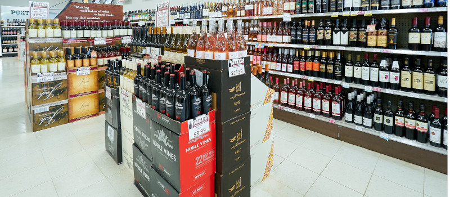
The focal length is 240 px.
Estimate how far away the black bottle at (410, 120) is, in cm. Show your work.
Opposite edges: (410, 101), (410, 139)
True size ≈ 39.1 cm
Size in pixels = 139 − 101 = 38 px
Distance from the camera = focal length × true size ÷ size in pixels = 240 × 39.1 ÷ 38 = 246.9 cm
